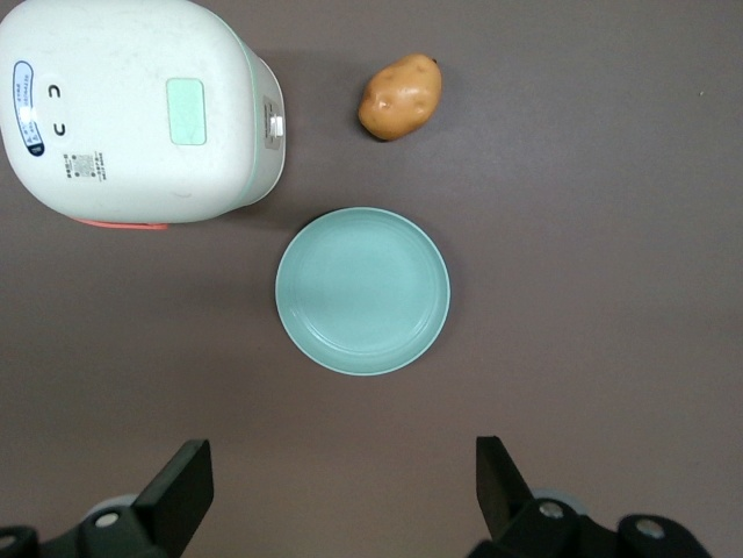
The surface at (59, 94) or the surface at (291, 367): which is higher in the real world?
surface at (59, 94)

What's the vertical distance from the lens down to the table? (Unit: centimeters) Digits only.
51.2

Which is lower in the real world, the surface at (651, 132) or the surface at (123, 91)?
surface at (651, 132)

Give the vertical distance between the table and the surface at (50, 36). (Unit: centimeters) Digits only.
18.2

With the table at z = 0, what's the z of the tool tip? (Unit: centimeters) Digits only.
37.4

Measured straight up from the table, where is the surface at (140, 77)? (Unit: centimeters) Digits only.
18.4

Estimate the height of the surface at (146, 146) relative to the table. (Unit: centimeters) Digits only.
18.3

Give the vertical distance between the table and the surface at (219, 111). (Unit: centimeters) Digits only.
18.0

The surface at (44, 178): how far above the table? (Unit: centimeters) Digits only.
18.1

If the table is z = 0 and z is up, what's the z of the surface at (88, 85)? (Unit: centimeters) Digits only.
18.4

